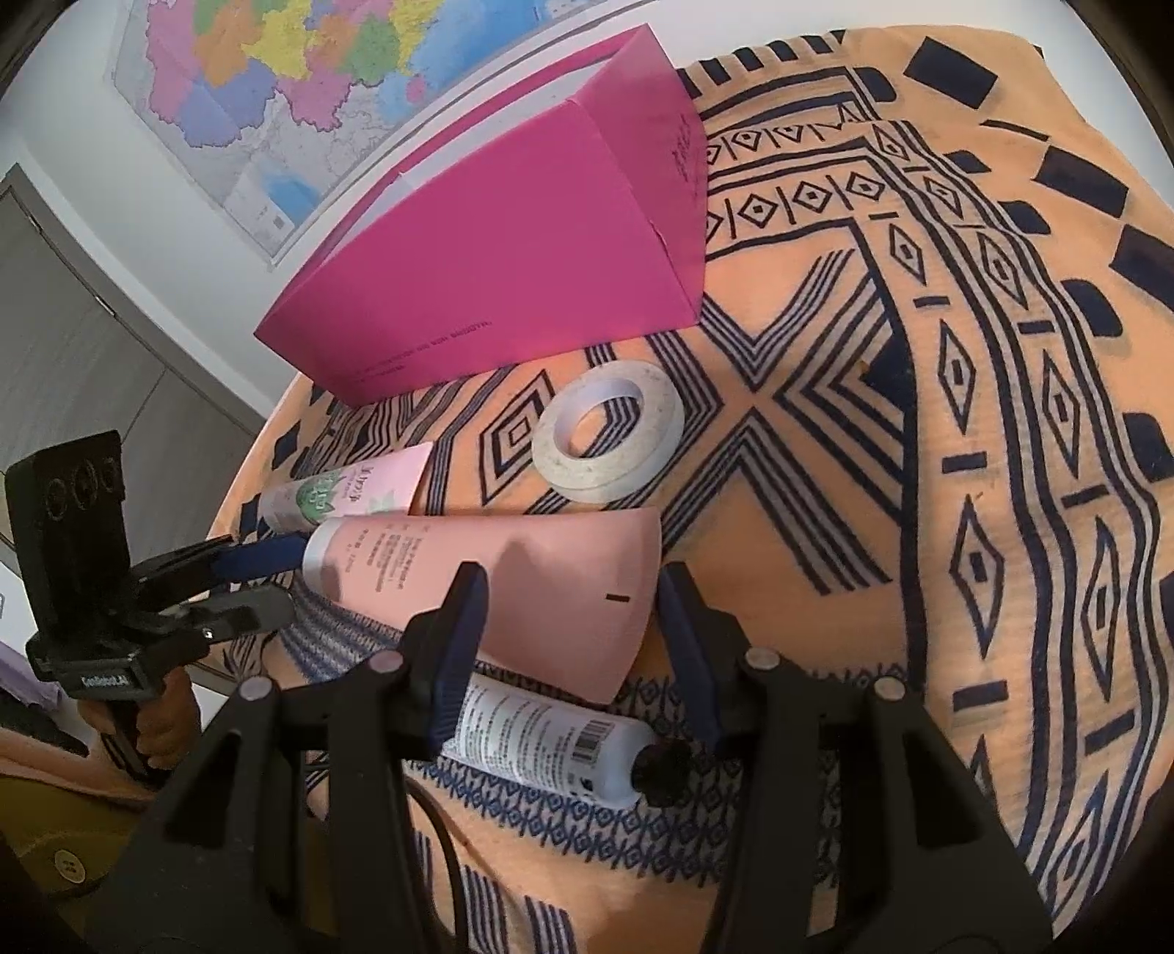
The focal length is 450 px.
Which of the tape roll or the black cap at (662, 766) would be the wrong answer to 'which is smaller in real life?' the tape roll
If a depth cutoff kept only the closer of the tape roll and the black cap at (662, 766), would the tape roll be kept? no
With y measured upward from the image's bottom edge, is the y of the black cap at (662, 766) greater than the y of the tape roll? no
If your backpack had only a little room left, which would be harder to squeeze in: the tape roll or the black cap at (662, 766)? the tape roll
